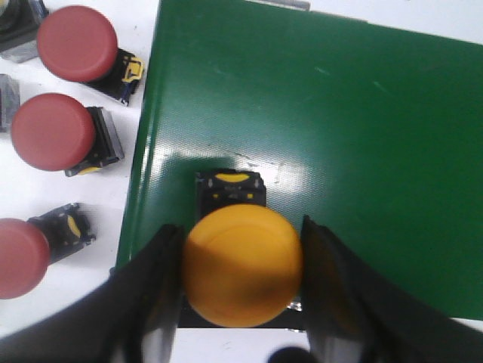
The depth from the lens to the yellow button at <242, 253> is 4.5 in.
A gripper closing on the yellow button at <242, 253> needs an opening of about 1.5 in.
